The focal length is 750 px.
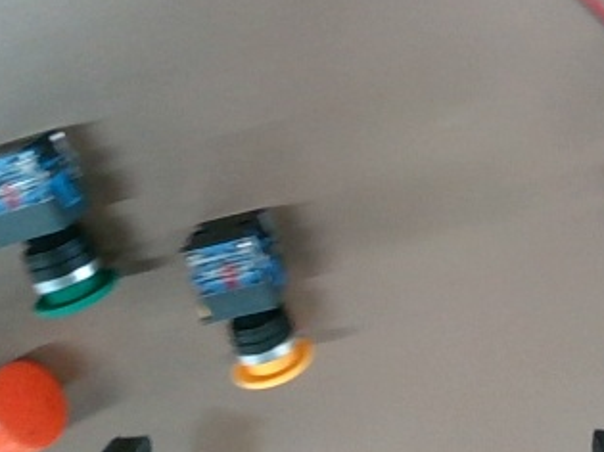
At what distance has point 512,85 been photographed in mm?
308

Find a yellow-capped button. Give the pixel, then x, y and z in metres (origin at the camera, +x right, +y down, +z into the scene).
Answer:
(248, 299), at (-0.023, 0.033, 0.345)

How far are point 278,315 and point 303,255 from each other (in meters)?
0.030

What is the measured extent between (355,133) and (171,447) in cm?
21.4

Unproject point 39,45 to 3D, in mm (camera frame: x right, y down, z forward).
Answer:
(-110, -78, 332)

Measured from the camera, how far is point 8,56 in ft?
1.105

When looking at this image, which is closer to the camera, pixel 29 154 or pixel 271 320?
pixel 29 154

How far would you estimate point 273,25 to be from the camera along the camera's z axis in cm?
31.2

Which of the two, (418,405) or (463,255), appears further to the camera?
(418,405)

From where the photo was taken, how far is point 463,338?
0.373 m

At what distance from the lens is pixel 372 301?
37.1cm

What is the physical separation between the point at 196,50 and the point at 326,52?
0.182 ft

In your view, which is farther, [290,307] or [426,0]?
[290,307]

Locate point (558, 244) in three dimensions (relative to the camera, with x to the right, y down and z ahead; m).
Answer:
(0.122, 0.009, 0.341)

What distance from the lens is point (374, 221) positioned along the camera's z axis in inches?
13.76

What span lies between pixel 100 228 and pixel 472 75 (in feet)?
0.624

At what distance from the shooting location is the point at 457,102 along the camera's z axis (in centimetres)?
31.5

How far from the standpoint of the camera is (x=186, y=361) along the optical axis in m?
0.405
